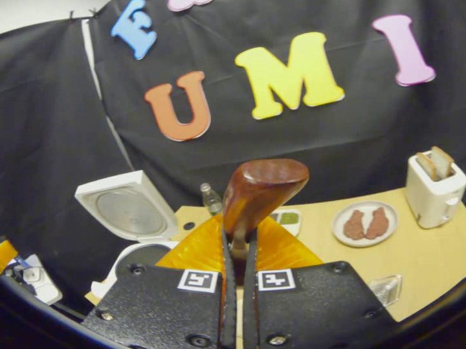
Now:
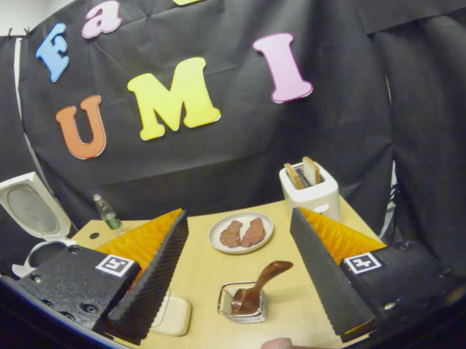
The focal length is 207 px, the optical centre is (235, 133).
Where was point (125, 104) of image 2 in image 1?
[234, 80]
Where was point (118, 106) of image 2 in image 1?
[224, 82]
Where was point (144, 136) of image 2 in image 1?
[256, 114]
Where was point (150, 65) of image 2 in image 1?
[261, 38]
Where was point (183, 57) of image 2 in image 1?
[299, 31]
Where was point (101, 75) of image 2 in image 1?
[201, 50]
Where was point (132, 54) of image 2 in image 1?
[237, 27]
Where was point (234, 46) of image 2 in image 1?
[353, 23]
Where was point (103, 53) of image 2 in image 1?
[200, 26]
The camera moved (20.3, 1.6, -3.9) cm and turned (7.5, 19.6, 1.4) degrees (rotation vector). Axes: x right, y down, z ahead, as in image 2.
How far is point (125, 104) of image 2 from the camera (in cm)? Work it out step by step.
Match in image 1: (234, 80)
Lens distortion: too large to triangulate
Estimated depth ≈ 80.5 cm
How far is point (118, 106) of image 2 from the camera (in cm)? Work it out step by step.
Match in image 1: (224, 82)
Lens distortion: too large to triangulate
Estimated depth ≈ 80.3 cm
